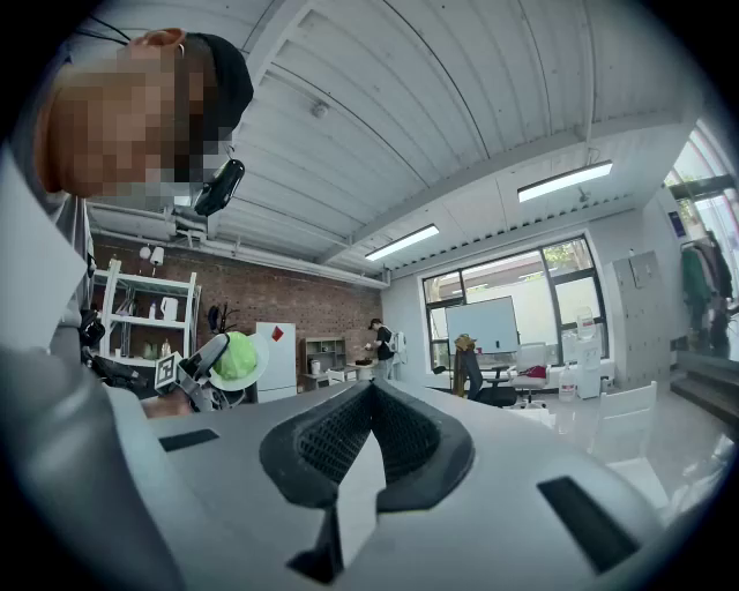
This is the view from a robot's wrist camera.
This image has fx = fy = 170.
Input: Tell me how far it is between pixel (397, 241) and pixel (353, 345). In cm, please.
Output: Best guess: 238.3 cm.
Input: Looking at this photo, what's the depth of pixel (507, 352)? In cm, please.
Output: About 224.2 cm from the camera.
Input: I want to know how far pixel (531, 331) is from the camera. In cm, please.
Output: 242.5 cm from the camera.
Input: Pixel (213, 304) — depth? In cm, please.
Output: It's 196.7 cm away.
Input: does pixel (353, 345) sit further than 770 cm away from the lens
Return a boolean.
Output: false
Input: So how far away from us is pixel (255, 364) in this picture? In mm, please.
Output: The depth is 316 mm.
